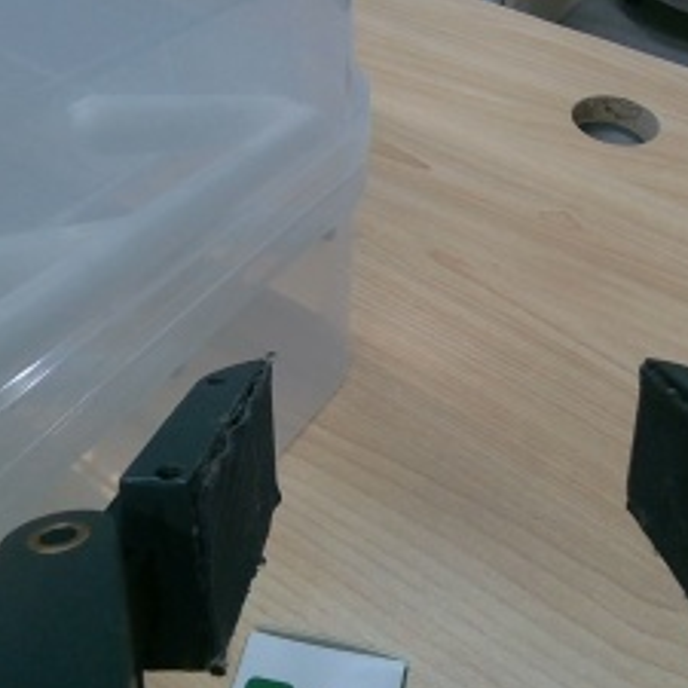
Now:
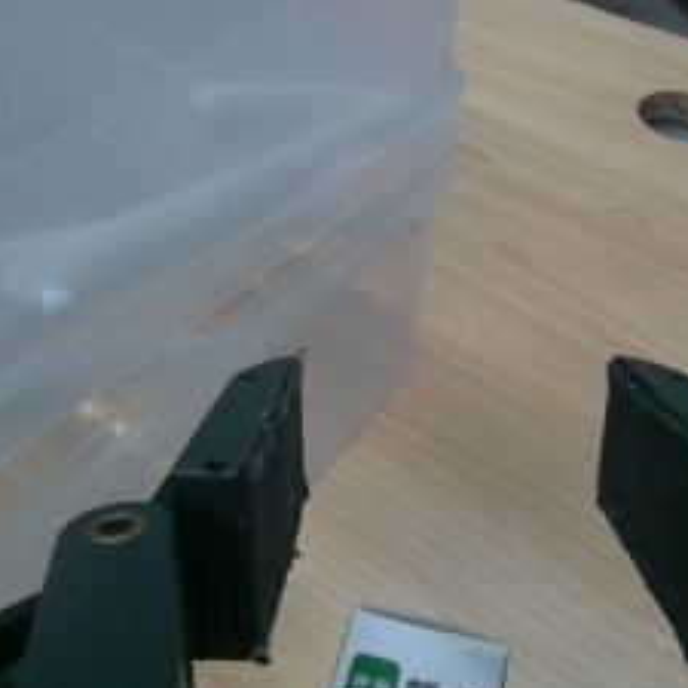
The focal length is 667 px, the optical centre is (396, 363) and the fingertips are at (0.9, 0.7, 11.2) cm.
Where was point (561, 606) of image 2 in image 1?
[494, 613]
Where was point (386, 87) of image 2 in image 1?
[292, 99]
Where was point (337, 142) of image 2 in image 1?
[244, 158]
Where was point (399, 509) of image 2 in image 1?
[331, 521]
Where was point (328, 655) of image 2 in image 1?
[229, 679]
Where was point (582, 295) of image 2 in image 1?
[516, 299]
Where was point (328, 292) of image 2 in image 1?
[246, 294]
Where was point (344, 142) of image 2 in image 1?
[251, 158]
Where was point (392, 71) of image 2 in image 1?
[295, 82]
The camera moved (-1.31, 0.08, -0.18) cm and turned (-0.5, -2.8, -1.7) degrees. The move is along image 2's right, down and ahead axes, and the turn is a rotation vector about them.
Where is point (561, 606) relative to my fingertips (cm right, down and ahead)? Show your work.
In image 1: (494, 613)
Lens distortion: small
Without the rotation = (494, 613) rotated by (0.5, 2.8, 1.7) degrees = (520, 612)
Shift in x = 520 - 561 = -41 px
Pixels from centre = 520 - 396 = 124 px
Depth = (focal length * move right - pixels from centre * move ahead) / shift = (667 * (-1.31) - 124 * (-0.18)) / (-41) = (-873.77 - (-22.32)) / (-41) = -851.45 / (-41) = 20.8 cm
Right of the camera = (x - centre x) * depth / focal length = (561 - 396) * 20.8 / 667 = 5.1 cm
Down from the camera = (y - centre y) * depth / focal length = (606 - 363) * 20.8 / 667 = 7.6 cm
Offset = (right, down, depth) - fingertips = (5.1, 7.6, 20.8) - (0.9, 0.7, 11.2) = (4.2, 6.9, 9.6) cm
Between the fingers? no
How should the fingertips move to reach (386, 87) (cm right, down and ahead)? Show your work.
In image 1: (292, 99)
Lens distortion: small
Without the rotation = (292, 99) rotated by (0.5, 2.8, 1.7) degrees = (333, 91)
Shift in x = 333 - 386 = -53 px
Pixels from centre = 333 - 396 = -63 px
Depth = (focal length * move right - pixels from centre * move ahead) / shift = (667 * (-1.31) - (-63) * (-0.18)) / (-53) = (-873.77 - 11.34) / (-53) = -885.11 / (-53) = 16.7 cm
Right of the camera = (x - centre x) * depth / focal length = (386 - 396) * 16.7 / 667 = -0.3 cm
Down from the camera = (y - centre y) * depth / focal length = (87 - 363) * 16.7 / 667 = -6.9 cm
Offset = (right, down, depth) - fingertips = (-0.3, -6.9, 16.7) - (0.9, 0.7, 11.2) = (-1.2, -7.6, 5.5) cm
Between the fingers? no
